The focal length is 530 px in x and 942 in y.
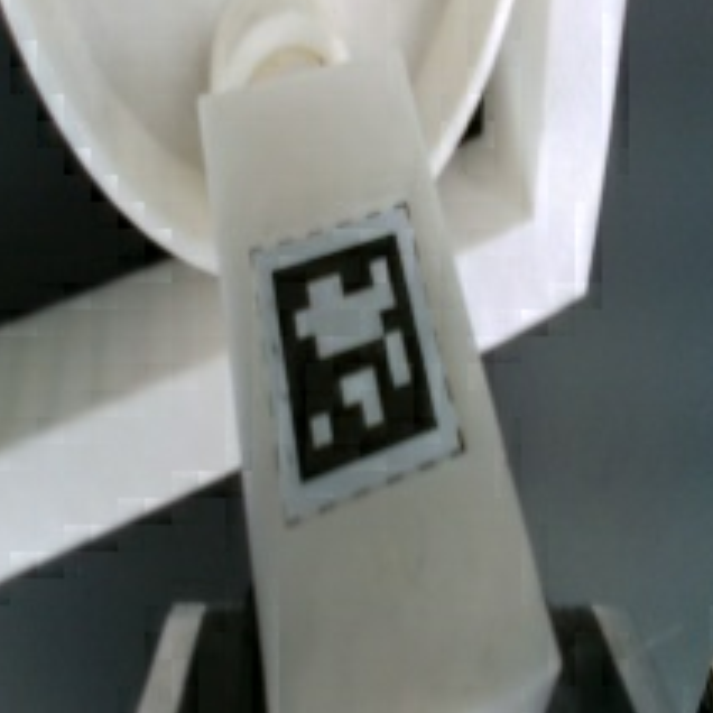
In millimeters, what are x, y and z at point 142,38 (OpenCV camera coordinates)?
(-45, -38, 115)

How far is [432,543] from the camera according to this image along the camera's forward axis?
6.5 cm

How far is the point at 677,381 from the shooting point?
221 mm

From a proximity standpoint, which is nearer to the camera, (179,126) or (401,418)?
(401,418)

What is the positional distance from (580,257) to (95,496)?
0.421ft

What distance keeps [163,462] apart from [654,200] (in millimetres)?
165

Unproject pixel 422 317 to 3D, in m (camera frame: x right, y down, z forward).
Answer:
(0.009, -0.003, 0.073)

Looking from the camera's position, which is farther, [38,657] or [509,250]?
[38,657]

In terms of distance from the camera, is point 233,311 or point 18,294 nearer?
point 233,311

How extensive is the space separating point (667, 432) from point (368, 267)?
0.678 feet

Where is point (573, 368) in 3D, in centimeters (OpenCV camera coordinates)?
(8.2, 0.3, 20.0)

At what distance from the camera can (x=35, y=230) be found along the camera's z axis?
0.433 ft

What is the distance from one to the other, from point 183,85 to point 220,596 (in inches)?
4.30

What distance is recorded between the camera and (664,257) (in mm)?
194

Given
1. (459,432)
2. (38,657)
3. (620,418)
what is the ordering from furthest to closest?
(620,418) → (38,657) → (459,432)

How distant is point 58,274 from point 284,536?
0.332 ft

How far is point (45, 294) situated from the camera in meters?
0.138

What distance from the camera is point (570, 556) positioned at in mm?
242

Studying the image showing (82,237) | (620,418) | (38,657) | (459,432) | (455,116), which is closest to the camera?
(459,432)

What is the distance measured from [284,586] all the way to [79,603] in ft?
0.462

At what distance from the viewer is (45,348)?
0.135 m

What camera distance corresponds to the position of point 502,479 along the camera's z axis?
0.067 metres

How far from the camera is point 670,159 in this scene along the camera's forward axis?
179 mm
